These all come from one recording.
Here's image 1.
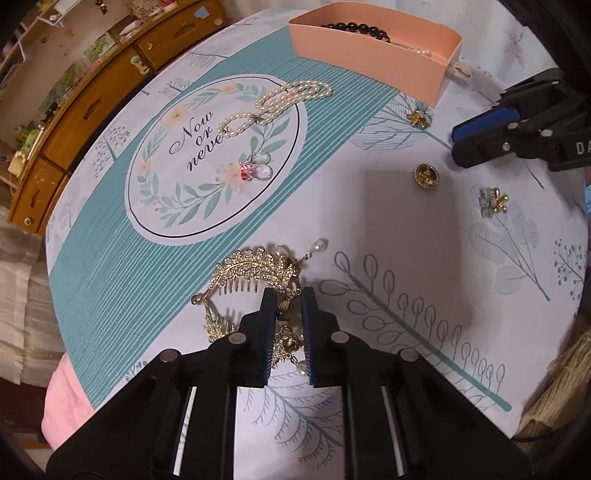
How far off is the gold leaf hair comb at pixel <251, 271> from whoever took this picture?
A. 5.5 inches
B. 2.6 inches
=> A
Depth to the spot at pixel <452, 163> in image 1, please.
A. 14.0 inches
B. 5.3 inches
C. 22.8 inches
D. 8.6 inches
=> B
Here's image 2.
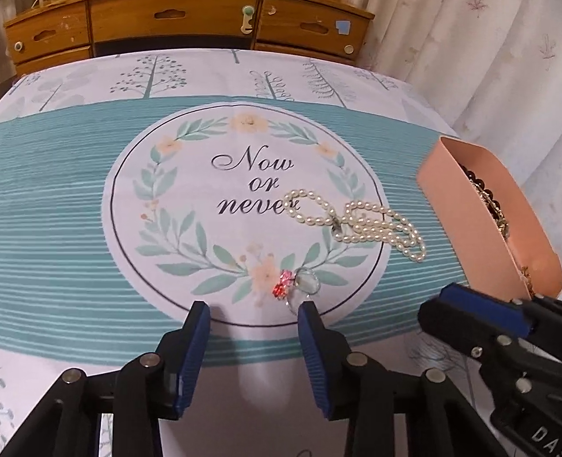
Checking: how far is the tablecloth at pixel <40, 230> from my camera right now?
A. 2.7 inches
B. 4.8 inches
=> B
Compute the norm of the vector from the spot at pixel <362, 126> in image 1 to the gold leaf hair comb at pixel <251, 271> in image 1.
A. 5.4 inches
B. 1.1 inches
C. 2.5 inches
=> A
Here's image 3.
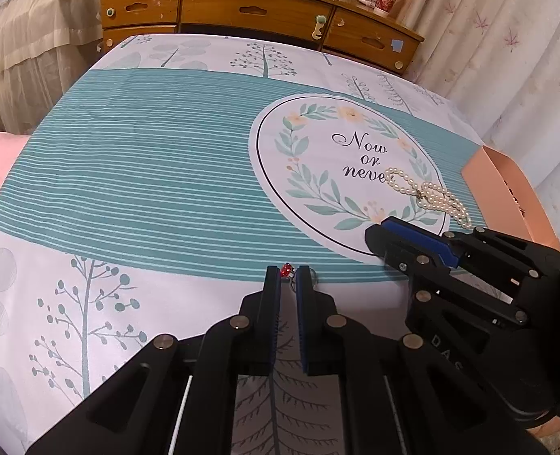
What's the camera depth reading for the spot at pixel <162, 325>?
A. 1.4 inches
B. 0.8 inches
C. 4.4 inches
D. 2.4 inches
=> C
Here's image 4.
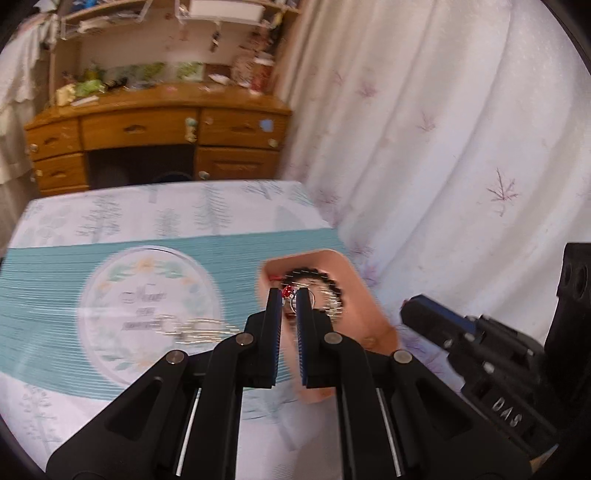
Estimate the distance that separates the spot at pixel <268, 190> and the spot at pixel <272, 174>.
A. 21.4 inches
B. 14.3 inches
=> A
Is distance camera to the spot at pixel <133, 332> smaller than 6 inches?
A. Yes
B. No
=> B
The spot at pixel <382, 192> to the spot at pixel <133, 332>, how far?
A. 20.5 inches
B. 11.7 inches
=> A
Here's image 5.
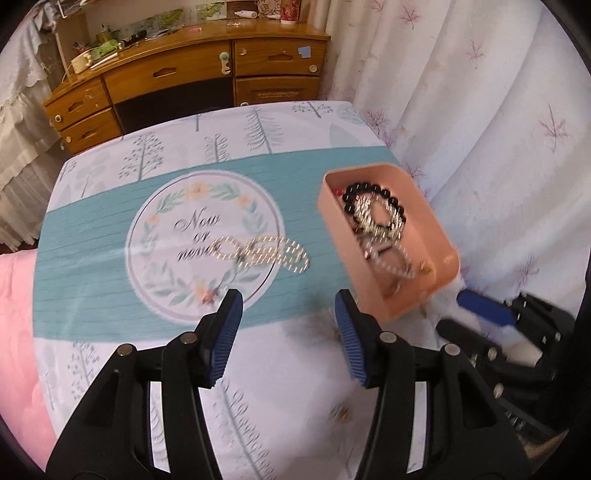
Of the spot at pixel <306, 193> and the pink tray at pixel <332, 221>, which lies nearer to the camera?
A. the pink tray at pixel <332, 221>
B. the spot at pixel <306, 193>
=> A
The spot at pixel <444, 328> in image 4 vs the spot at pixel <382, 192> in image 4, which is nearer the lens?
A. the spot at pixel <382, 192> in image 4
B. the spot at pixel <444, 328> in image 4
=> B
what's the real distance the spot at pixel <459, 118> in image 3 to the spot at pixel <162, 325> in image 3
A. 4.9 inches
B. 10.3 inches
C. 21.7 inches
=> C
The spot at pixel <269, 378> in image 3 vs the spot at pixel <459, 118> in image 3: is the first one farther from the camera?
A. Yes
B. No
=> B
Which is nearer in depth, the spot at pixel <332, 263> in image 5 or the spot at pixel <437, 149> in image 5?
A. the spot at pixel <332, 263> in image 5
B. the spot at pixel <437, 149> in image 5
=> A
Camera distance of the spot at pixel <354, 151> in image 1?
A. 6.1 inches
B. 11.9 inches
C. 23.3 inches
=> A
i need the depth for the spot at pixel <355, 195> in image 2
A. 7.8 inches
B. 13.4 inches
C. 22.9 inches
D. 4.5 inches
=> A
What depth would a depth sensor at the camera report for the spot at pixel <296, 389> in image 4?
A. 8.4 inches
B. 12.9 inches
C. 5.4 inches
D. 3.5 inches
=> A
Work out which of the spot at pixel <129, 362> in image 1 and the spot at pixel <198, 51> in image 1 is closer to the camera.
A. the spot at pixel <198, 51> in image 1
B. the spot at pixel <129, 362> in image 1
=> B
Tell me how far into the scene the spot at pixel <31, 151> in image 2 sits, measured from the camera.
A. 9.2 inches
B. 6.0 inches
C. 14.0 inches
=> B
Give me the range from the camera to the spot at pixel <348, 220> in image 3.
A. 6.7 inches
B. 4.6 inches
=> A
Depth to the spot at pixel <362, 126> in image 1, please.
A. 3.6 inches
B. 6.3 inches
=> B
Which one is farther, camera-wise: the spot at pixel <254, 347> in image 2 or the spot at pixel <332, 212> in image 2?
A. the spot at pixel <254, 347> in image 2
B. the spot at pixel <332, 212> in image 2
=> B
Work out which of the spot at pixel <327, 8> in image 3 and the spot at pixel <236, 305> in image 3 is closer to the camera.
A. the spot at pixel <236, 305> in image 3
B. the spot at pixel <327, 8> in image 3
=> A
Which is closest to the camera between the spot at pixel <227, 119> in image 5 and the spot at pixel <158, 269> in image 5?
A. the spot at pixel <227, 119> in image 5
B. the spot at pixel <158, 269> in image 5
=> B
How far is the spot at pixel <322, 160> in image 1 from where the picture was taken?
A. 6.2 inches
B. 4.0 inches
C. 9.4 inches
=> A
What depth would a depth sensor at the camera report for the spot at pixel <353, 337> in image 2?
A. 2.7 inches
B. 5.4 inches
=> B
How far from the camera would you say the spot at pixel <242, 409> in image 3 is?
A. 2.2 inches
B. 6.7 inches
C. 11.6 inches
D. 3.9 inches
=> D
